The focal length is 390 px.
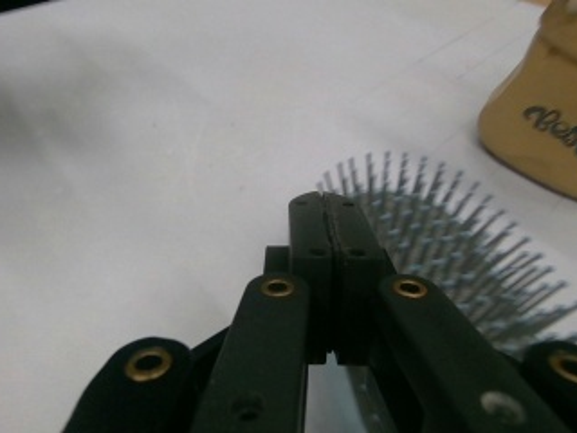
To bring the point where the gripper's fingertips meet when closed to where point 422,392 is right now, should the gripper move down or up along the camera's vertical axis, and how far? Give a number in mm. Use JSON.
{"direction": "down", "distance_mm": 18}

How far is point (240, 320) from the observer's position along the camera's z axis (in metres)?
0.064

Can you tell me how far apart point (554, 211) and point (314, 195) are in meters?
0.128

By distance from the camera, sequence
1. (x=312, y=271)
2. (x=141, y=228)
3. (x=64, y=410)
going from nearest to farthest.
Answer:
(x=312, y=271), (x=64, y=410), (x=141, y=228)

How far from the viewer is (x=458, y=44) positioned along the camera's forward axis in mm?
284

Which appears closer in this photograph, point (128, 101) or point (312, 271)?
point (312, 271)

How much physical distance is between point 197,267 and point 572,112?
165mm

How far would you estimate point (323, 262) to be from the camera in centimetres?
8.0

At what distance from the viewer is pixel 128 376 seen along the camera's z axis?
54 millimetres

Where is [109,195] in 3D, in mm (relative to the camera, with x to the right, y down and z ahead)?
(-84, -10, 184)

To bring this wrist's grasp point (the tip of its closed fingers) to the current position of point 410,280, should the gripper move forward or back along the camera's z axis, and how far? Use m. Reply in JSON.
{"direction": "back", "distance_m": 0.037}

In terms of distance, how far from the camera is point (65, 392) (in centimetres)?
12.7

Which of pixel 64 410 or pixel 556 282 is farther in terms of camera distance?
pixel 556 282

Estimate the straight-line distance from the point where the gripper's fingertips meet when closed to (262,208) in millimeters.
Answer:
70

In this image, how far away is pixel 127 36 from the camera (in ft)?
0.945

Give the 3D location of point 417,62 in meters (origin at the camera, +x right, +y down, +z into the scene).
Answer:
(0.088, -0.105, 0.265)

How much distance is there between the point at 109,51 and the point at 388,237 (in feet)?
0.788

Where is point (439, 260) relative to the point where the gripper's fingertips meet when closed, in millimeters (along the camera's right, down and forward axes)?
(45, 9, 28)

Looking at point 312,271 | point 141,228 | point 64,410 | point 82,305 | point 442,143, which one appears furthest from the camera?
point 442,143

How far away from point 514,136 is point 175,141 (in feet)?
0.552

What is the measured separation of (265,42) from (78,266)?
0.668 feet

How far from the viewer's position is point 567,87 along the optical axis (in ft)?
0.513

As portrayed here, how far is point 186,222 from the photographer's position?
17.3cm

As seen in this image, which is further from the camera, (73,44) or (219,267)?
(73,44)

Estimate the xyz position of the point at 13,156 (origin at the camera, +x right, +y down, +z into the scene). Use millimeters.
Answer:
(-143, -31, 202)

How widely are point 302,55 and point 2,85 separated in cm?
19.3

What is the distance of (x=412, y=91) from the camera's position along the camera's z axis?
24.2 cm
